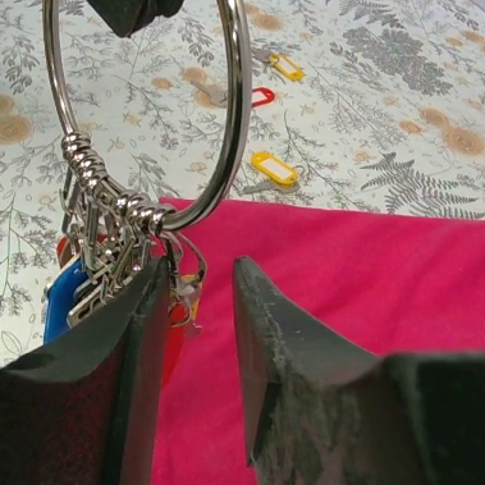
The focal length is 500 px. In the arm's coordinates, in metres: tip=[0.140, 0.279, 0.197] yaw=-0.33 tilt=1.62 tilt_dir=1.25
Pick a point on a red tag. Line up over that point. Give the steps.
Red tag: pixel (264, 100)
Going straight down, the gripper lands at: (177, 452)
Offset right in the picture ≈ 0.076 m
Offset up in the picture ≈ 0.351 m
Picture right, in the arm's axes = (cos(yaw), sin(yaw)) = (cos(-0.33), sin(-0.33)) = (0.946, -0.324)
Picture up, in the arm's axes = (-sin(yaw), cos(yaw)) = (0.324, 0.946)
Move = offset right × picture right + offset up × picture up = 0.076 × (0.946, -0.324) + 0.351 × (0.324, 0.946) = (0.186, 0.307) m
Target = tip + move = (0.140, 0.279) + (0.186, 0.307) = (0.326, 0.586) m
Distance to move = √(0.186² + 0.307²) = 0.359 m
Lined up already (within 0.02 m)? 0.359 ≥ 0.02, so no
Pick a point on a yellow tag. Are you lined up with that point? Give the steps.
Yellow tag: pixel (270, 165)
Going straight down, the gripper lands at: (177, 452)
Offset right in the picture ≈ 0.074 m
Offset up in the picture ≈ 0.249 m
Picture right, in the arm's axes = (cos(yaw), sin(yaw)) = (cos(-0.33), sin(-0.33)) = (0.946, -0.324)
Picture up, in the arm's axes = (-sin(yaw), cos(yaw)) = (0.324, 0.946)
Move = offset right × picture right + offset up × picture up = 0.074 × (0.946, -0.324) + 0.249 × (0.324, 0.946) = (0.151, 0.212) m
Target = tip + move = (0.140, 0.279) + (0.151, 0.212) = (0.291, 0.491) m
Distance to move = √(0.151² + 0.212²) = 0.260 m
Lined up (within 0.02 m)? 0.260 ≥ 0.02, so no
